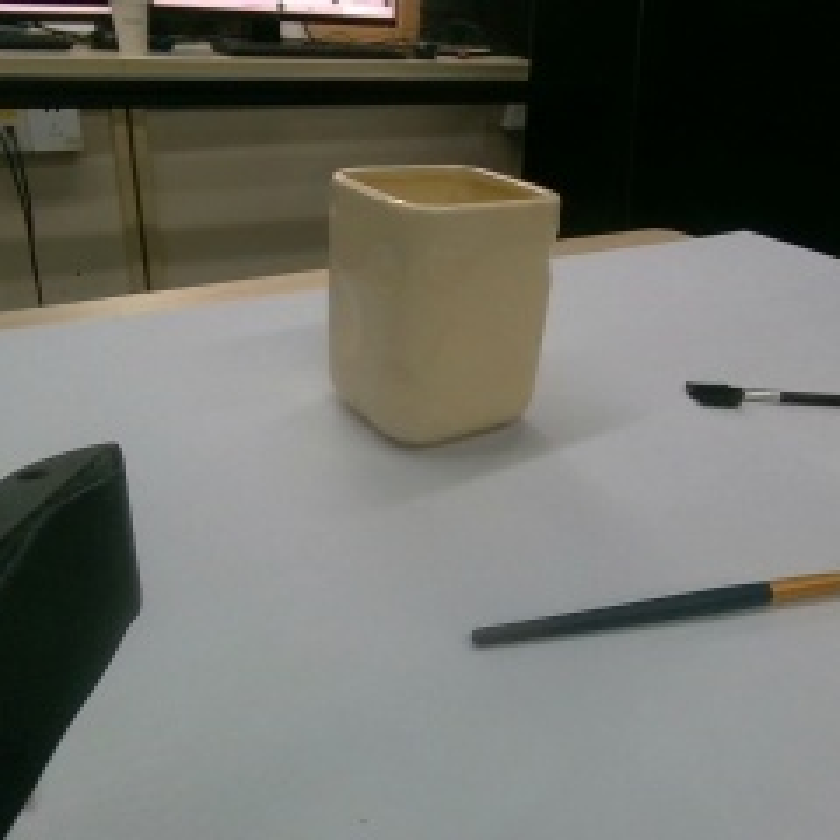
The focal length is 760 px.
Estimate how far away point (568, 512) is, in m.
0.307
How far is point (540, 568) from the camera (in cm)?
27.4
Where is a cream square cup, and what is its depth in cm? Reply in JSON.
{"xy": [442, 232], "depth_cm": 29.2}
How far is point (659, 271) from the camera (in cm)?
61.4
